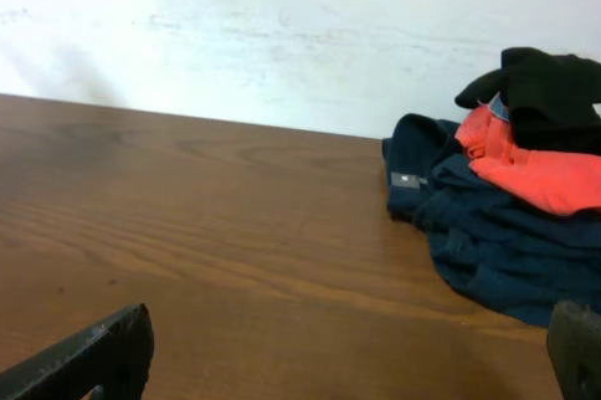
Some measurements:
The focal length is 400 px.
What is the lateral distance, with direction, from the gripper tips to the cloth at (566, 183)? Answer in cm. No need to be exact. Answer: Right 18 cm.
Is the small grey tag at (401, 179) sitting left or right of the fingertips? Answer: Right.
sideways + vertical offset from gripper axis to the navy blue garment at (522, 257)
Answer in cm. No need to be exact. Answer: Right 15 cm, then down 13 cm.
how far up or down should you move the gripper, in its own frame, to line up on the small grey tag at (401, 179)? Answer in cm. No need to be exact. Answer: Down 10 cm.
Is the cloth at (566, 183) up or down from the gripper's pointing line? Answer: Down.
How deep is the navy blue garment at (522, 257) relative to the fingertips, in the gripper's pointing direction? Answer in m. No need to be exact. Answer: 0.22 m.
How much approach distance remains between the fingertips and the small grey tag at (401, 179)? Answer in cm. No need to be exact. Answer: 32 cm.
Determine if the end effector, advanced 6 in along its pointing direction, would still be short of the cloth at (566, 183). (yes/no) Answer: Yes.
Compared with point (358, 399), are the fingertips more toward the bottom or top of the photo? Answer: Top.
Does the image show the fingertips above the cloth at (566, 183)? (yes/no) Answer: No.
